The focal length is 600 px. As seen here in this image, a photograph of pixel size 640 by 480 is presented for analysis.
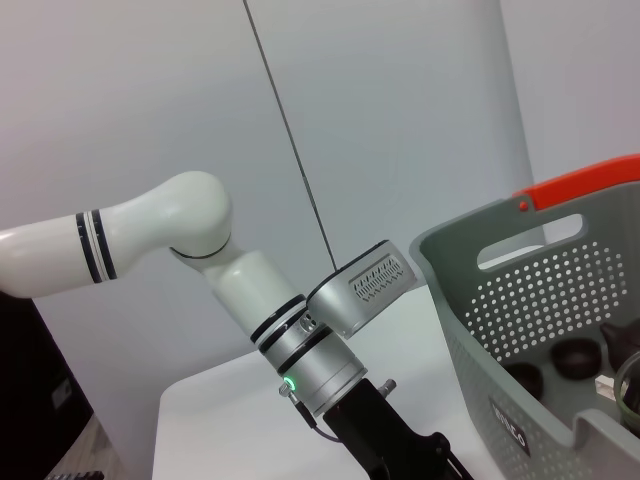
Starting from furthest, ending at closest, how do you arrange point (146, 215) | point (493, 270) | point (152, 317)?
point (152, 317) → point (493, 270) → point (146, 215)

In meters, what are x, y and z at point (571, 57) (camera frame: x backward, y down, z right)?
(-0.716, -0.219, 0.287)

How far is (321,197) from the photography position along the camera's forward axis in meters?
0.825

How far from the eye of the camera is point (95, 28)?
70.7 centimetres

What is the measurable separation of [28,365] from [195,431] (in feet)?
1.160

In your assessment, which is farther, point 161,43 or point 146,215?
point 161,43

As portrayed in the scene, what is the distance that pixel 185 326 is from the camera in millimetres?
858

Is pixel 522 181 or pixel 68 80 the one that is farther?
pixel 522 181

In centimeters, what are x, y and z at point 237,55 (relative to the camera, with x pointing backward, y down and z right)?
(-74.1, -23.0, -10.7)

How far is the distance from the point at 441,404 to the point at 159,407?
0.458 meters

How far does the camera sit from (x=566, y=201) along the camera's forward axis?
58.5 centimetres

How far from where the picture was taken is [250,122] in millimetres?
773

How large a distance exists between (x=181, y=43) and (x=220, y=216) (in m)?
0.352

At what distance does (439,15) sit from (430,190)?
0.745 feet

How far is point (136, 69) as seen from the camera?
72.9 centimetres

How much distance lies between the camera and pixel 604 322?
0.627m

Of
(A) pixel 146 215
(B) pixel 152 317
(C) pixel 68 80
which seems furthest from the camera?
(B) pixel 152 317

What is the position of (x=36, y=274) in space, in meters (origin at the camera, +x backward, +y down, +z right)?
(-0.443, 0.022, -0.209)

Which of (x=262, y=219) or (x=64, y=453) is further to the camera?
(x=64, y=453)

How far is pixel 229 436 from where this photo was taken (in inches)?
27.49

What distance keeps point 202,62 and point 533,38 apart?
1.316 feet

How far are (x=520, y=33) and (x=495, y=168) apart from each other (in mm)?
183

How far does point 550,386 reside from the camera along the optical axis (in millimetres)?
602
